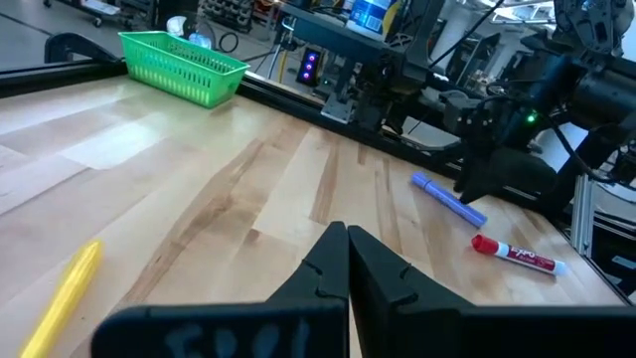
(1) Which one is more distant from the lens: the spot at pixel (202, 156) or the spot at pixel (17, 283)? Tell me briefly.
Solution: The spot at pixel (202, 156), I'd say.
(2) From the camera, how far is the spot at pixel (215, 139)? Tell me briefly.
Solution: Somewhere near 383 millimetres.
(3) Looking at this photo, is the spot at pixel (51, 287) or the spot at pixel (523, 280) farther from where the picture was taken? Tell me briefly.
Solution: The spot at pixel (523, 280), I'd say.
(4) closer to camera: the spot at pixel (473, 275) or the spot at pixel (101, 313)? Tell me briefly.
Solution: Should be the spot at pixel (101, 313).
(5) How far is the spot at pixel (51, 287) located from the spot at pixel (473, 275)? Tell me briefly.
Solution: It comes to 342 millimetres.
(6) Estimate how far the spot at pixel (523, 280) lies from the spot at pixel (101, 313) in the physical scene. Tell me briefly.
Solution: Roughly 388 millimetres in a straight line.
